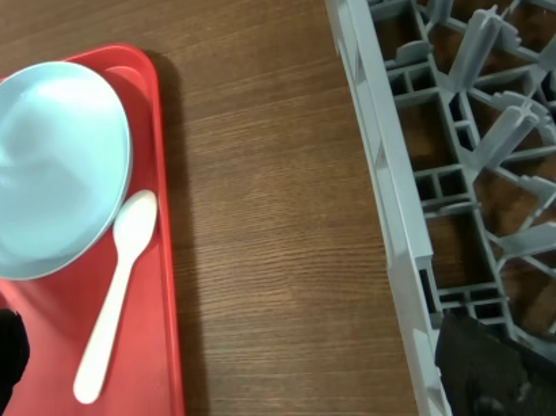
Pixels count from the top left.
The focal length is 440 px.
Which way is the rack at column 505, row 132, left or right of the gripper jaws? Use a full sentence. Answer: In this image, the rack at column 505, row 132 sits on the gripper's right.
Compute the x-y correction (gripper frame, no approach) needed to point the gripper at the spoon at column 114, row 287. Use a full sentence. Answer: To line the gripper up with the spoon at column 114, row 287 in its own frame, it should move 8.5 centimeters left and 14.2 centimeters down.
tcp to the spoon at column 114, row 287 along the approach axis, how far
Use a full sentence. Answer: For the fingertips to be even with the spoon at column 114, row 287, the arm must advance 18.7 centimeters.
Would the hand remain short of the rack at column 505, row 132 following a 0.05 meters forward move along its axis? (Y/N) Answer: Y
